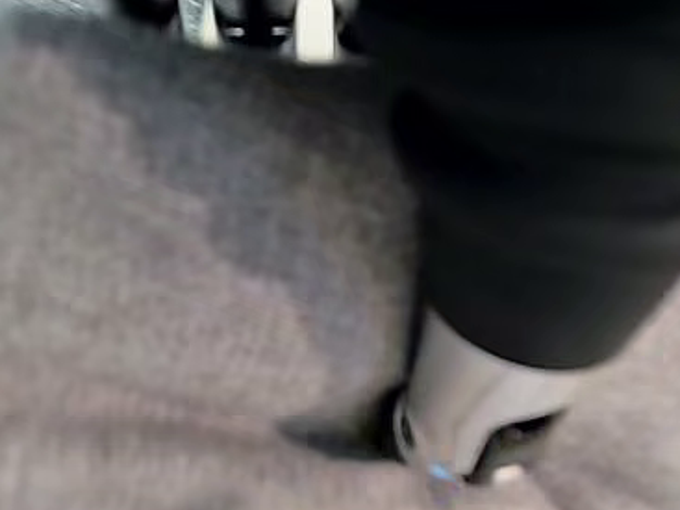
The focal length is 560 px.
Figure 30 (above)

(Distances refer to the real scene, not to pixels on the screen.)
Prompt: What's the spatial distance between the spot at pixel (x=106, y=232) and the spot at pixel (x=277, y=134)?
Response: roughly 2.4cm

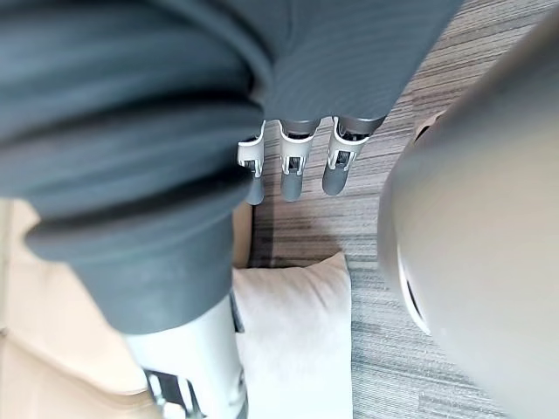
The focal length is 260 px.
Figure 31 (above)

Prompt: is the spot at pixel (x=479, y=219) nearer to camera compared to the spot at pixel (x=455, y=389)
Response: yes

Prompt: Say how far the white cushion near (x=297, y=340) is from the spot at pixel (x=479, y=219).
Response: roughly 43.9cm

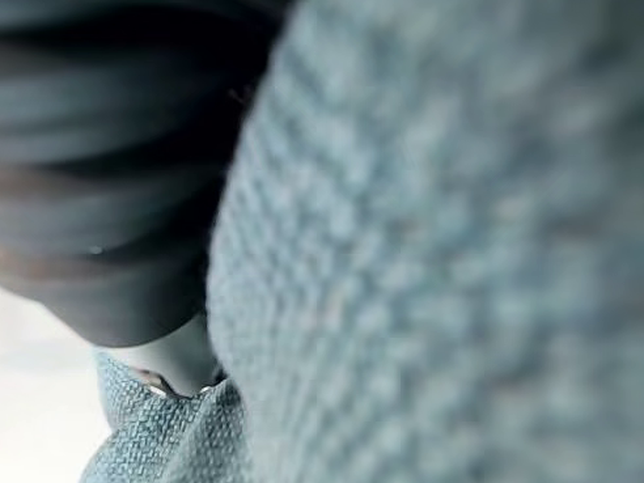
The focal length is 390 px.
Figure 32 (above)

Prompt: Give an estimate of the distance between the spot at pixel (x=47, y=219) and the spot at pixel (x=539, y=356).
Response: roughly 9.4cm

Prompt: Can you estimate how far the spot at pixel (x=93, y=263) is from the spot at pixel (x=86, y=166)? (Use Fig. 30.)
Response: roughly 1.2cm

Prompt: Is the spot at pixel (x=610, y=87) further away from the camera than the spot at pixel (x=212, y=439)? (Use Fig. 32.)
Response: no

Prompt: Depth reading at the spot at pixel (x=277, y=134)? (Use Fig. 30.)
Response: roughly 7.1cm

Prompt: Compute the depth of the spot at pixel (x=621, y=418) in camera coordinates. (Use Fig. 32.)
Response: roughly 6.6cm

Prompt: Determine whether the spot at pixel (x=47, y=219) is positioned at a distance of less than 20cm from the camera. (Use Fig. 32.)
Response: yes

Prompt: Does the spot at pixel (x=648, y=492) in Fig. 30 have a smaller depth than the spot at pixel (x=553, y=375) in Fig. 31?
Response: no

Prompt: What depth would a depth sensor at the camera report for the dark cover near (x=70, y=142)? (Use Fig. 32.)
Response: roughly 5.6cm

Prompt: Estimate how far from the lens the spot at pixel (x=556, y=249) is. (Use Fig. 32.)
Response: roughly 3.7cm

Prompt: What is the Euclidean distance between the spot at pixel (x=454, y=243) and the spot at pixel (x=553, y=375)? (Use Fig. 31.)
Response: roughly 3.8cm

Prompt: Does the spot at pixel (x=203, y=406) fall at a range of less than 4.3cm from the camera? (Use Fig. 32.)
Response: no

